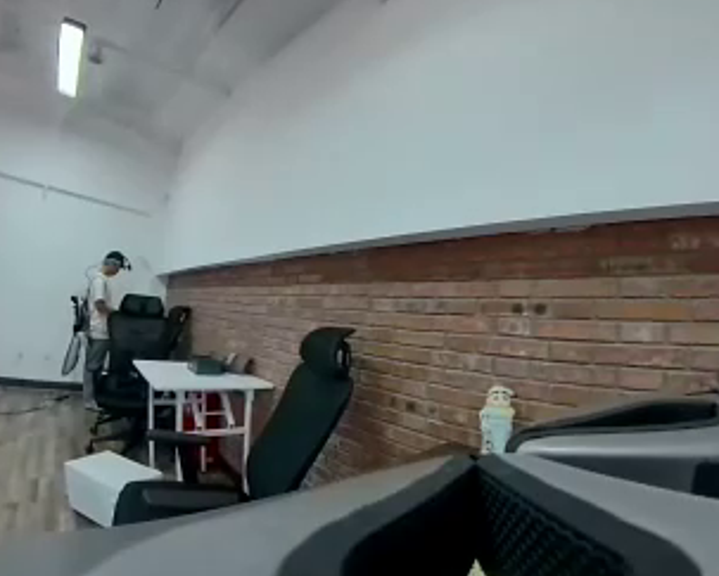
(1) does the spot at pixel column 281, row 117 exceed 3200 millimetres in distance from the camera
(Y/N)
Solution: N
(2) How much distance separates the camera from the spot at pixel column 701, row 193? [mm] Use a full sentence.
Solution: The range from the camera to the spot at pixel column 701, row 193 is 524 millimetres.
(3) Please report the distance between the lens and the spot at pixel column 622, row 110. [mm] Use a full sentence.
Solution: From the viewpoint of this photo, the spot at pixel column 622, row 110 is 678 millimetres away.
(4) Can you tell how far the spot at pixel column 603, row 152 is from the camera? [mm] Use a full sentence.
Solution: The spot at pixel column 603, row 152 is at a depth of 709 millimetres.
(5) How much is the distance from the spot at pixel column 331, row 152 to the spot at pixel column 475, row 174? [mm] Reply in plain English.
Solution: Straight-line distance, the spot at pixel column 331, row 152 to the spot at pixel column 475, row 174: 856 millimetres.
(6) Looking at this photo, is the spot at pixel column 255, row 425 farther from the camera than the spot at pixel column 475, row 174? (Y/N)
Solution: Y
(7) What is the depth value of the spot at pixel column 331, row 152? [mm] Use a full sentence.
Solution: The distance from the camera to the spot at pixel column 331, row 152 is 1653 millimetres.
